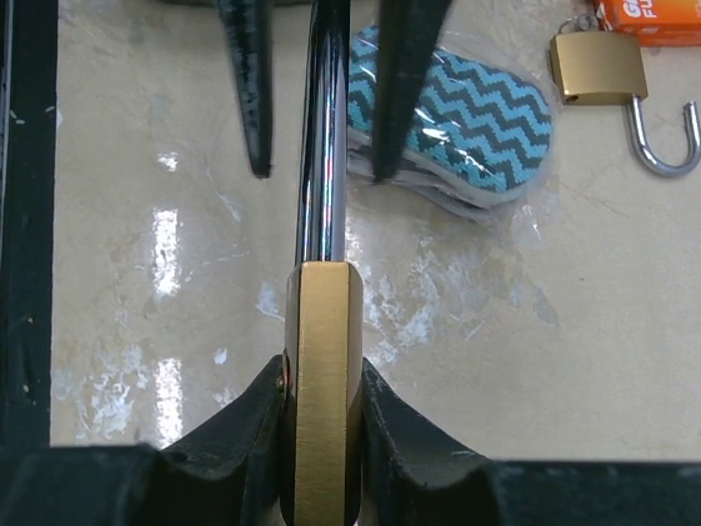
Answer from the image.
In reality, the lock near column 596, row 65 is 67 millimetres wide.
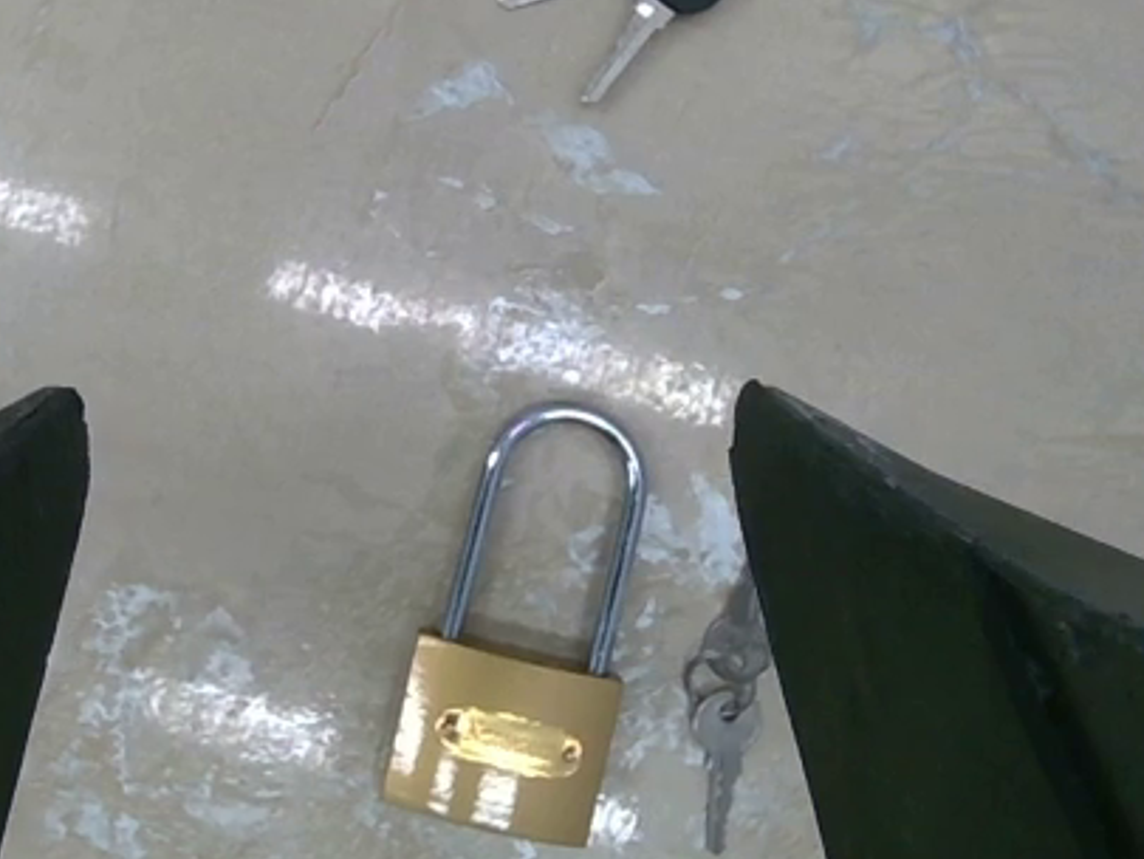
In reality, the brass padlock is 47 millimetres wide.
